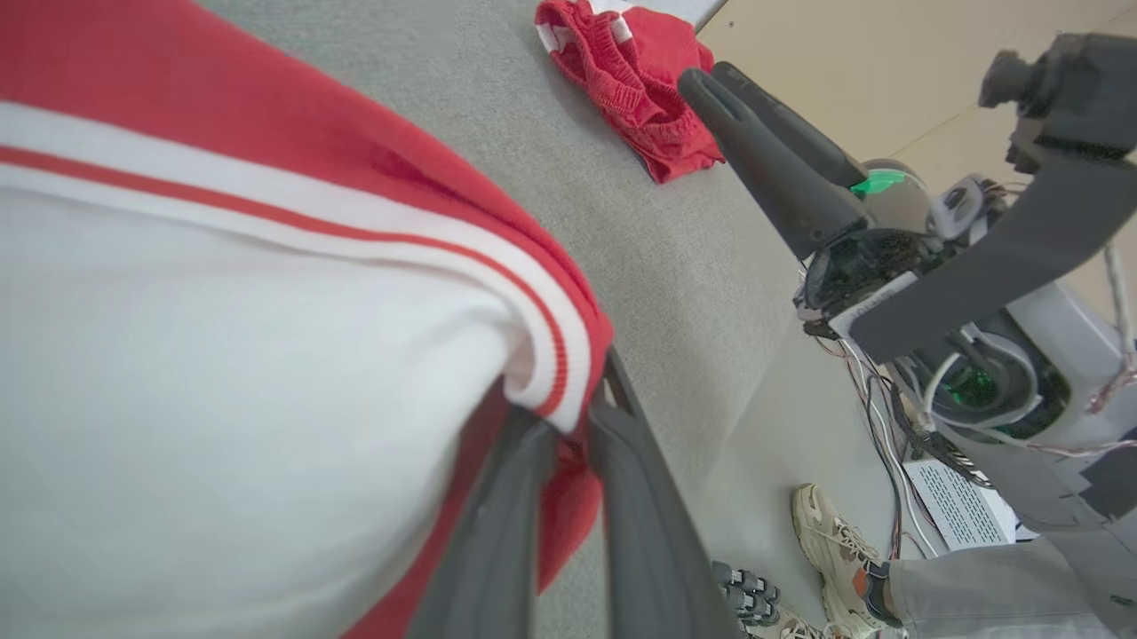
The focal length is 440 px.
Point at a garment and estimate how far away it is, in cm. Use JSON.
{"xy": [622, 47], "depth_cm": 29.7}
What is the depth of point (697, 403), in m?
0.279
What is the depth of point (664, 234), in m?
0.322
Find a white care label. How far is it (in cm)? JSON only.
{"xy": [902, 282], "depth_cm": 12.6}
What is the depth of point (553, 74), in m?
0.323
